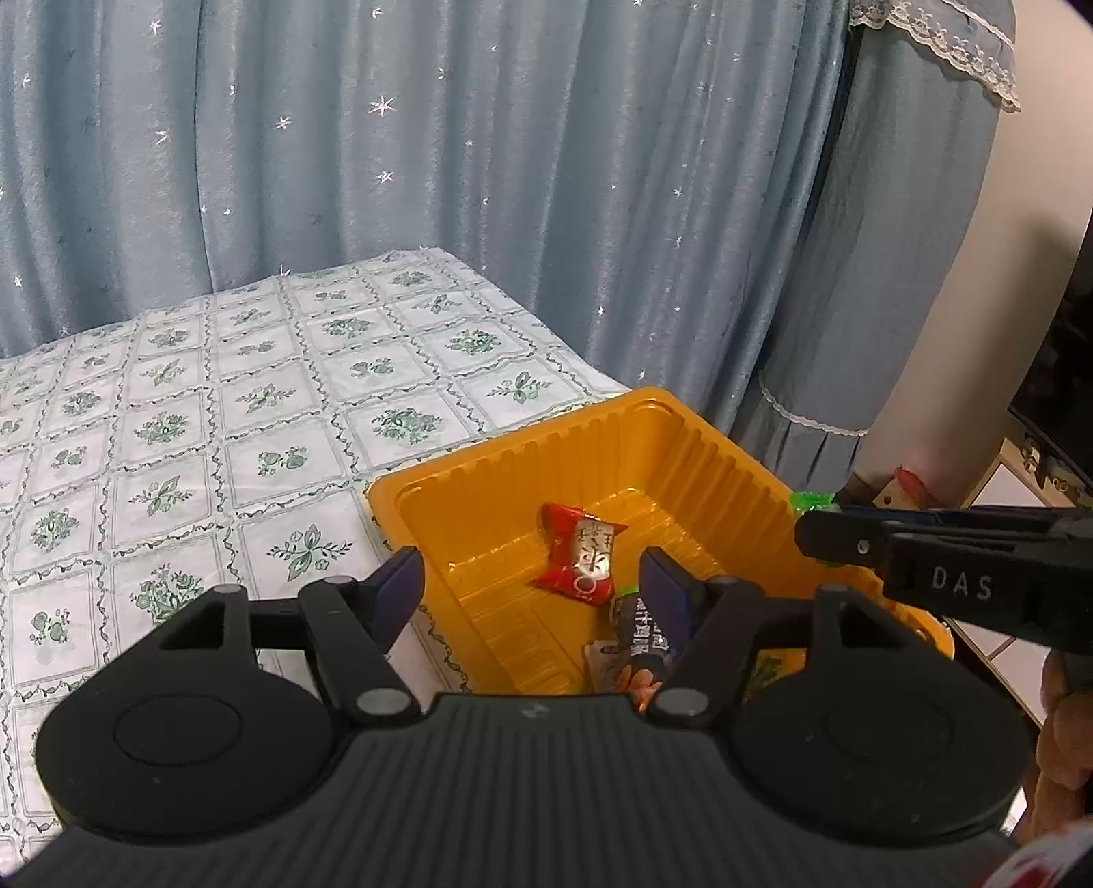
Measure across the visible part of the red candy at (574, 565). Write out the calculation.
Real size ~ 5.0 cm
Endpoints: (569, 598), (584, 512)
Apparent size = sqrt((584 - 569)**2 + (598 - 512)**2) = 87 px
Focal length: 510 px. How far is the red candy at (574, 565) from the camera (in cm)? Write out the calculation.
Distance from the camera = focal length * real size / apparent size = 510 * 5.0 / 87 = 29.3 cm
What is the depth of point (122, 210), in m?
0.42
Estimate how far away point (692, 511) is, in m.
0.33
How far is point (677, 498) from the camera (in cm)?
33.8
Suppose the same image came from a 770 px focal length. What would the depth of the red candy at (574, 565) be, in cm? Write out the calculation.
Distance from the camera = focal length * real size / apparent size = 770 * 5.0 / 87 = 44.3 cm
